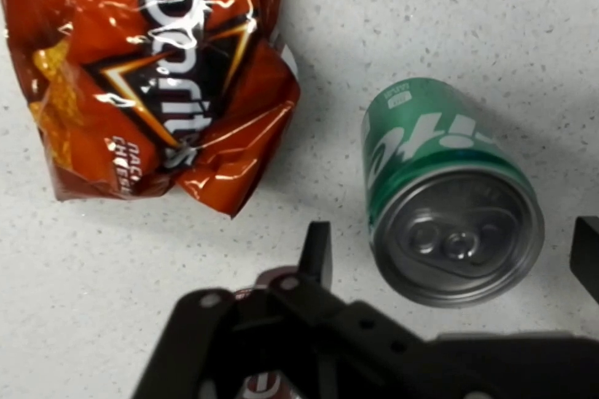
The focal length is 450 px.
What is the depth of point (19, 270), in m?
0.265
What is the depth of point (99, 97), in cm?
17.1
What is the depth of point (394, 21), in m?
0.206
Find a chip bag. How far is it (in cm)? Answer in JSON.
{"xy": [155, 63], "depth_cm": 16.6}
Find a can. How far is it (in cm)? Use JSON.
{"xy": [452, 202], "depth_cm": 12.9}
